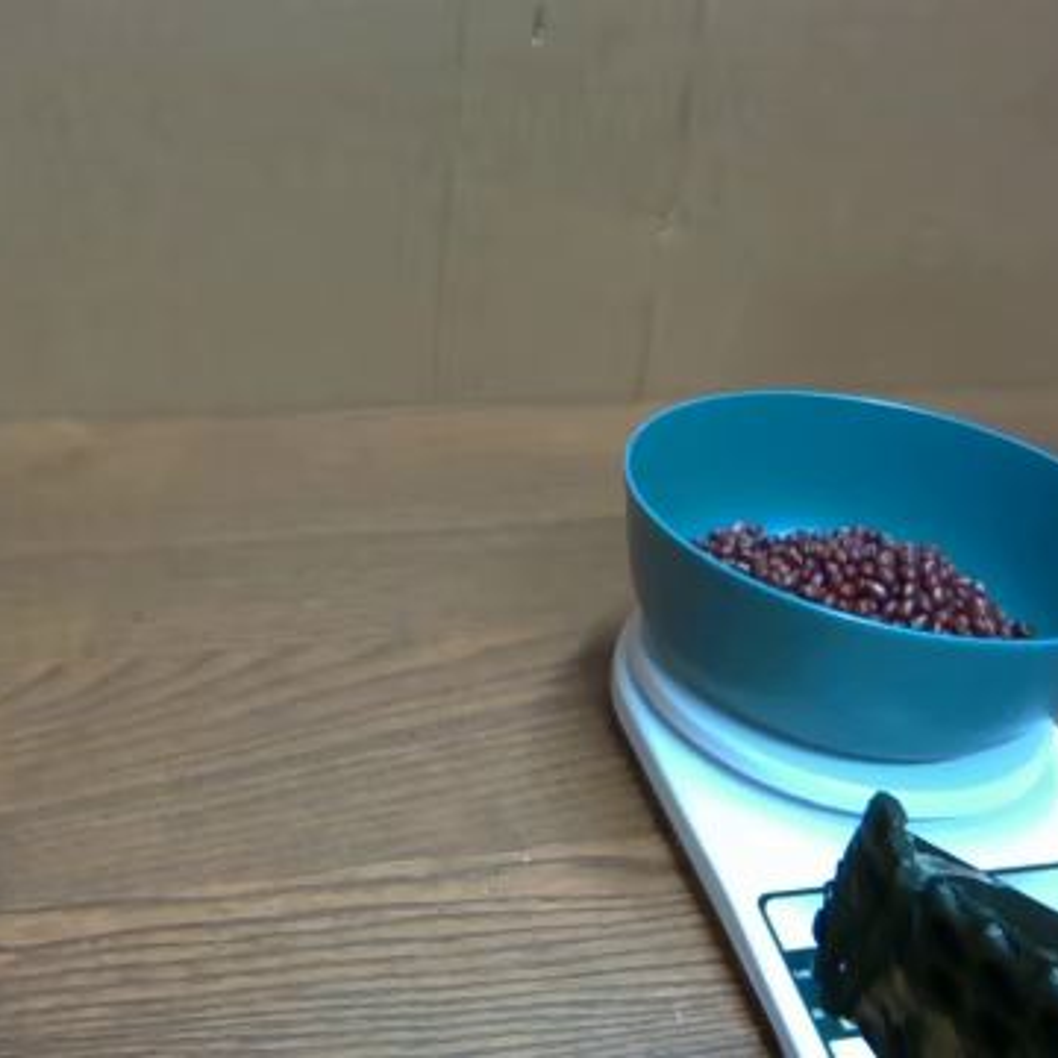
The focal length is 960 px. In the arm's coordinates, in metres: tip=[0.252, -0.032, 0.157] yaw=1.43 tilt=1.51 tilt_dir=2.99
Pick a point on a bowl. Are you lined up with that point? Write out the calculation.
Bowl: pixel (780, 456)
Where the gripper would land if lowered straight down: below the picture
Offset right in the picture ~ 0.165 m
Offset up in the picture ~ 0.291 m
Picture right, in the arm's axes = (cos(yaw), sin(yaw)) = (cos(1.43), sin(1.43)) = (0.140, 0.990)
Picture up, in the arm's axes = (-sin(yaw), cos(yaw)) = (-0.990, 0.140)
Move = offset right * picture right + offset up * picture up = 0.165 * (0.140, 0.990) + 0.291 * (-0.990, 0.140) = (-0.265, 0.204) m
Target = tip + move = (0.252, -0.032) + (-0.265, 0.204) = (-0.013, 0.172) m
Length of the move = sqrt((-0.265)**2 + 0.204**2) = 0.334 m
Lined up (within 0.02 m)? 0.334 >= 0.02, so no
